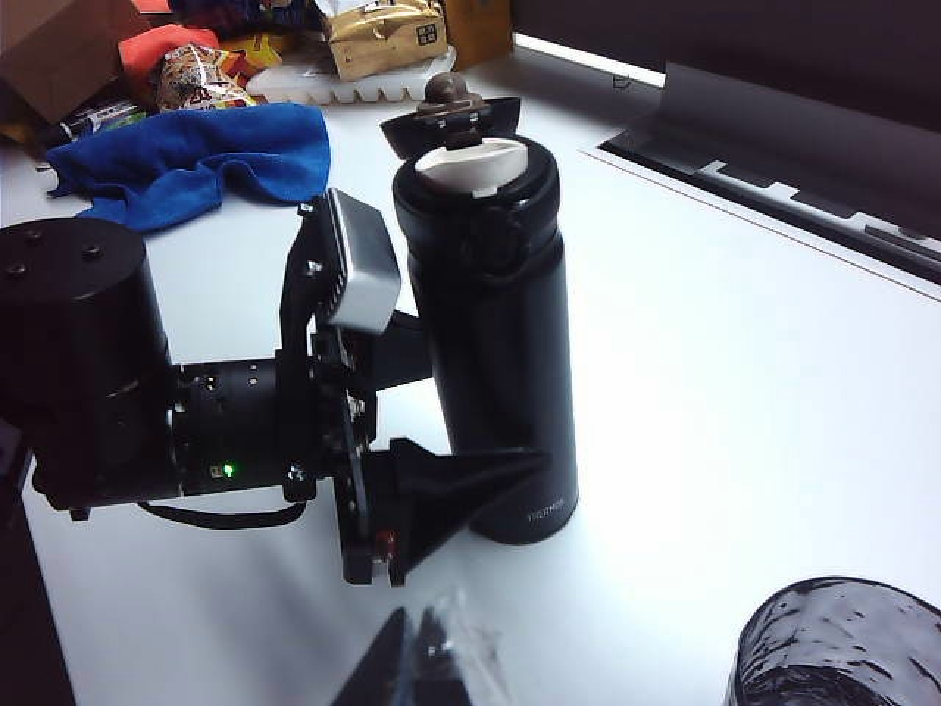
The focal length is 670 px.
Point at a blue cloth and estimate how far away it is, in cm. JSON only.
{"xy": [155, 172], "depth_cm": 69.0}
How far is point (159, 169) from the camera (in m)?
0.689
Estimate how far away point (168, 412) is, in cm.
25.8
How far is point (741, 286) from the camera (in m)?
0.487
